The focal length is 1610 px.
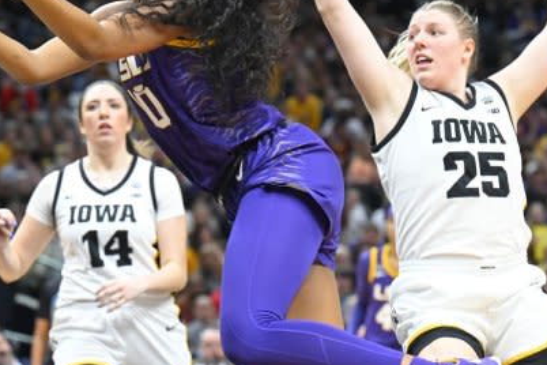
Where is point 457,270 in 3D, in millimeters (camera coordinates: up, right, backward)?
(-310, 651, -5708)

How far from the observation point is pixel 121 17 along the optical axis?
5227 millimetres

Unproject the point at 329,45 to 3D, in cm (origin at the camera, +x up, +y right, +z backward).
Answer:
(205, 85, -2422)

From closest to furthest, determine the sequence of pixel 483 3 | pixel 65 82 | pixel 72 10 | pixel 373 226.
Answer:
pixel 72 10 → pixel 373 226 → pixel 65 82 → pixel 483 3

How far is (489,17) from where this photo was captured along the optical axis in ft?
87.1

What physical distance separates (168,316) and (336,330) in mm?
2653

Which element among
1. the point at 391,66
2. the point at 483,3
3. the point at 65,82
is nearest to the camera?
the point at 391,66

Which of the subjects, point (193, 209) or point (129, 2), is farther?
point (193, 209)

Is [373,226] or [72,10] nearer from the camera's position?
[72,10]

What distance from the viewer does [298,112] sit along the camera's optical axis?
67.6ft

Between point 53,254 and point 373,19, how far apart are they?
982cm

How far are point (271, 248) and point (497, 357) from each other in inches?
38.9

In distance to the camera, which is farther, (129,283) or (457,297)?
(129,283)

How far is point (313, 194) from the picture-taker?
17.6 feet

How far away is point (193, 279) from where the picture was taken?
48.7ft

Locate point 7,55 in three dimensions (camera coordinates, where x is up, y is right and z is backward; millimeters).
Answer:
(406, -849, -5114)

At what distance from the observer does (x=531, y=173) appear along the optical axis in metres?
20.5

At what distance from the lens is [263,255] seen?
521cm

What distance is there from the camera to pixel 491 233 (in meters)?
5.73

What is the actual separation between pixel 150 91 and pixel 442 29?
119cm

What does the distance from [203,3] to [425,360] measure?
4.55 feet

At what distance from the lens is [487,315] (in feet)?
18.6

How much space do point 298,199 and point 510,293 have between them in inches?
35.2
